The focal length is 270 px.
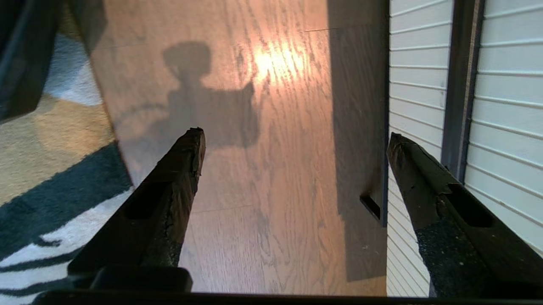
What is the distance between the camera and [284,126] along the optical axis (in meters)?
0.51

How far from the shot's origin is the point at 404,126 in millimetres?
367

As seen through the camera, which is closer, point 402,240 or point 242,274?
point 402,240

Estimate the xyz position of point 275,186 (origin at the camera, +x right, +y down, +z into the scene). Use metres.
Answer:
(0.006, 0.068, 0.551)

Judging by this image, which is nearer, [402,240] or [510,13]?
[510,13]

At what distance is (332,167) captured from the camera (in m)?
0.55

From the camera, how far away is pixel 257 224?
0.57 meters

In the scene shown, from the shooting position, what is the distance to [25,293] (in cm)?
53.9

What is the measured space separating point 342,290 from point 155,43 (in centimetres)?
66.7

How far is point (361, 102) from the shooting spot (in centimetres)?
51.4

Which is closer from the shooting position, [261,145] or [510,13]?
[510,13]

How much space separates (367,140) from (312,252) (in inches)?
10.96

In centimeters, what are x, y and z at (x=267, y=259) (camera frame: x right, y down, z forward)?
(-1.1, 23.9, 60.7)

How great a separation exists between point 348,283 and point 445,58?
0.57 m

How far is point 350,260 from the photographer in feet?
2.08

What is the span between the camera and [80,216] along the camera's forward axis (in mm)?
515

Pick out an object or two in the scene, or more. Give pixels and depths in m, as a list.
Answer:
- patterned rug (47, 169): 0.479 m

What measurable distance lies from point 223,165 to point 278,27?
0.27 m
